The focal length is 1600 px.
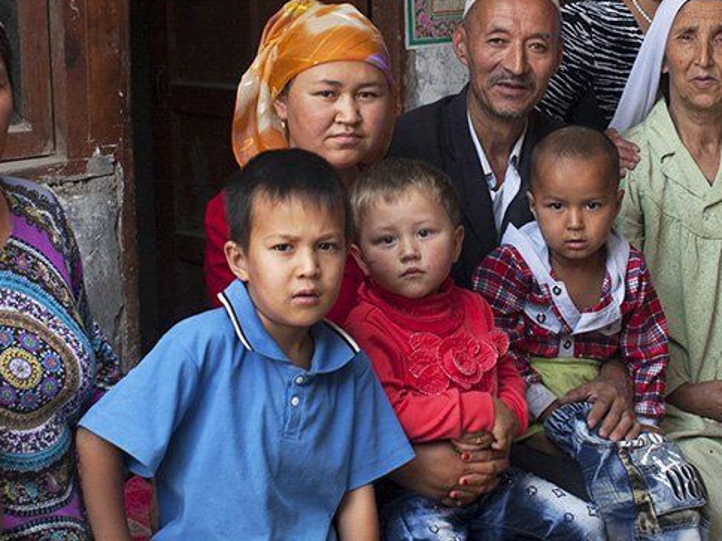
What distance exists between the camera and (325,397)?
109 inches

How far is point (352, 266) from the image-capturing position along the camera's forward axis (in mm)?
3142

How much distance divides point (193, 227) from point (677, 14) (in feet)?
7.69

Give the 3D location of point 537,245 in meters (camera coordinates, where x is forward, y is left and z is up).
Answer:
(3.37, -0.37, 0.05)

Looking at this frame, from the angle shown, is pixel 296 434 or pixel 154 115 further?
pixel 154 115

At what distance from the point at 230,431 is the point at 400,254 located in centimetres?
49

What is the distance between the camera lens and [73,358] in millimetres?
2752

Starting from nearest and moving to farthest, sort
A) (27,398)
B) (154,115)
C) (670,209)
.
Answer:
(27,398), (670,209), (154,115)

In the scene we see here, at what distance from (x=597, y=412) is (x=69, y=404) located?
1.10 meters

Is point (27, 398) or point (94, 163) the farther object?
point (94, 163)

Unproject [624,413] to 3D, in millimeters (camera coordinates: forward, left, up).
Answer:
(3266, -530, -288)

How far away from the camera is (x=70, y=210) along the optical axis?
12.9 ft

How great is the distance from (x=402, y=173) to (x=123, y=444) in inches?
29.4

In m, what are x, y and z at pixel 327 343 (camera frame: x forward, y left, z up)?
(2.80, 0.06, -0.13)

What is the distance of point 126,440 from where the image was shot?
103 inches

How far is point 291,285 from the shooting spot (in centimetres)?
263

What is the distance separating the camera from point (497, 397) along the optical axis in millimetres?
3069

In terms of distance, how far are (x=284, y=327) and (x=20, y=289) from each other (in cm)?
46

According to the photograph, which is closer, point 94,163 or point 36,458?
point 36,458

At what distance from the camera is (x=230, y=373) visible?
271 cm

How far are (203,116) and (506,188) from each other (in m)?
2.19

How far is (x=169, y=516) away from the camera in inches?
110

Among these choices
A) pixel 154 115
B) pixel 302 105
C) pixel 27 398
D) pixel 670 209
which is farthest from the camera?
pixel 154 115
